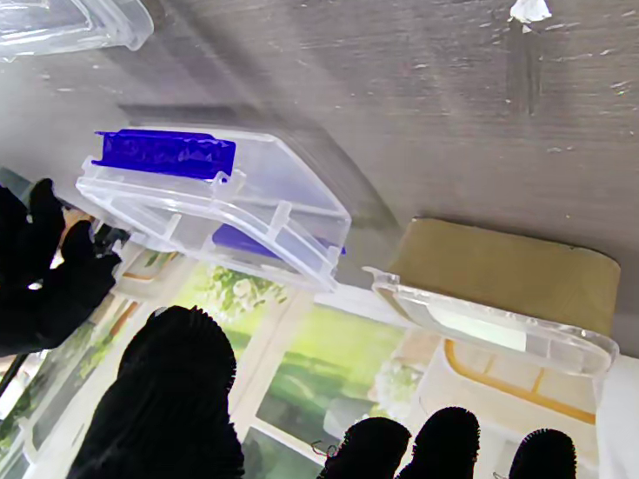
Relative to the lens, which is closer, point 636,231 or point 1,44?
point 636,231

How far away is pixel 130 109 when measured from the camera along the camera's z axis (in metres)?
0.408

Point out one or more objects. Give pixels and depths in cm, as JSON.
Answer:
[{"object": "paper scrap", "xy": [529, 8], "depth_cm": 15.5}]

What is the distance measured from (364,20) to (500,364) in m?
0.380

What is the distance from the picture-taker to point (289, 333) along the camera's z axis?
0.670 meters

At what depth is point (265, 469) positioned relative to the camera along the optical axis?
56.2 centimetres

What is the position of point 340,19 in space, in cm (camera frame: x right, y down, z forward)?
(1.0, -8.9, 20.2)

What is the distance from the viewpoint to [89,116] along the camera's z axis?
463 mm

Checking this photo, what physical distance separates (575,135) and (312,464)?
0.464 meters

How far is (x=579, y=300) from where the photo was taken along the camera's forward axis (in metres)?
0.260

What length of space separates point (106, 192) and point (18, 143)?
0.392 m

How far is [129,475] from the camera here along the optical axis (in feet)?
0.203

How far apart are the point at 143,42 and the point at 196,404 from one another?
0.899 feet

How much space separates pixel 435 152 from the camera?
258 millimetres

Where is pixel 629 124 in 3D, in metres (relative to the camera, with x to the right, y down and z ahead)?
(0.121, -0.045, 0.177)

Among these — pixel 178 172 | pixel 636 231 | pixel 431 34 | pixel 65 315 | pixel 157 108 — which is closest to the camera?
pixel 431 34

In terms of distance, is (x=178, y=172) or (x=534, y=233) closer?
(x=534, y=233)

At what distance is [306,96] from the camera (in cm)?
26.7
